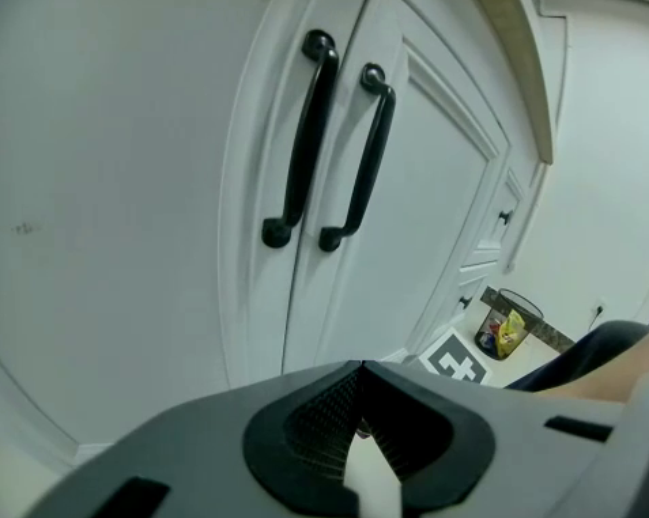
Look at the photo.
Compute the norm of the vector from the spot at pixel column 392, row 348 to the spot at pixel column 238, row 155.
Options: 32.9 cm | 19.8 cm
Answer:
32.9 cm
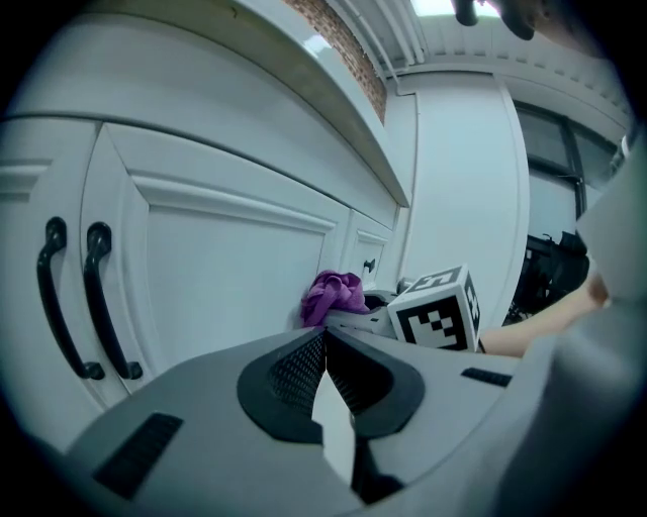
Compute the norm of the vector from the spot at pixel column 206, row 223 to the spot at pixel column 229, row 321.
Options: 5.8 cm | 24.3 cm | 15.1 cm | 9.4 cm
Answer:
9.4 cm
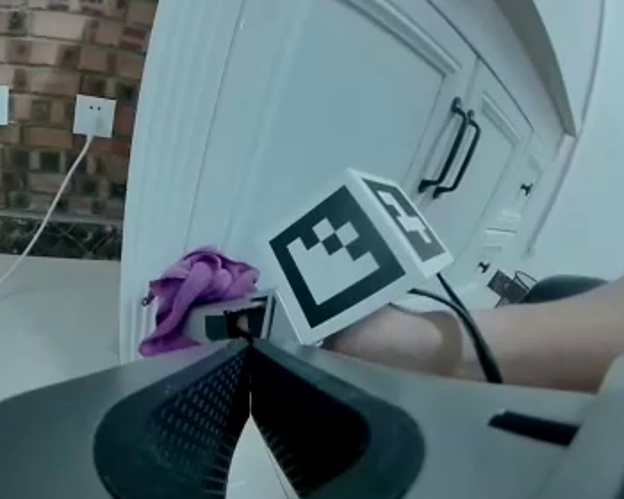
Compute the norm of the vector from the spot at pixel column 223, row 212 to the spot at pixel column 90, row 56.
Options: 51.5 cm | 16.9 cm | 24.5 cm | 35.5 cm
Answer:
51.5 cm
